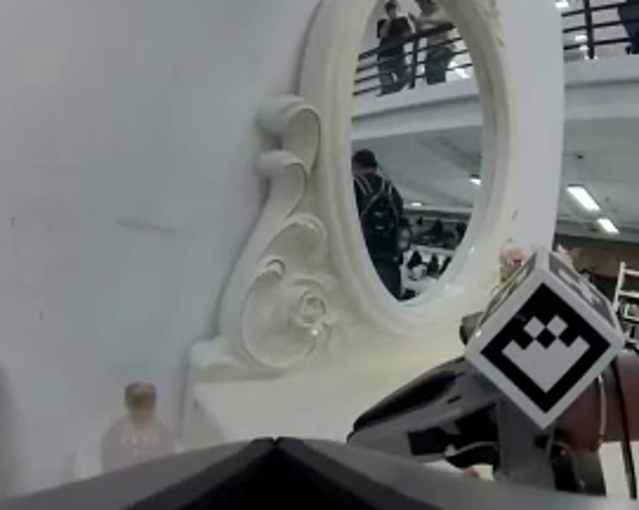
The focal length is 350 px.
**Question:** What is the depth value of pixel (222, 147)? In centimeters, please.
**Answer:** 38.2 cm.

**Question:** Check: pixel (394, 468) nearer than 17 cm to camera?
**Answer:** Yes.

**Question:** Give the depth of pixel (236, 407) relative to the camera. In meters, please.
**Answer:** 0.335 m.

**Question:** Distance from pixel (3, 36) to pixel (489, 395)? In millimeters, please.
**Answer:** 482 mm.

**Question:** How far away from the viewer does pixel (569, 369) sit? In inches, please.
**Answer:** 6.5 in.

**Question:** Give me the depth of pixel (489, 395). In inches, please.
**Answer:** 7.7 in.

